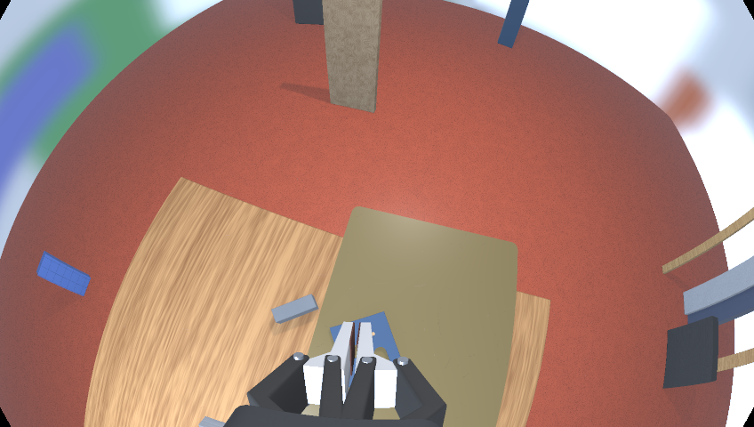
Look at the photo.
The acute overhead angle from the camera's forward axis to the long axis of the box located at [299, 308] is 60°.
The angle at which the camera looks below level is 61°.
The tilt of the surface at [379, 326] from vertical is 90°.
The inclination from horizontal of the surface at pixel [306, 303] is 1°.
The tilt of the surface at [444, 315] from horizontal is 0°.
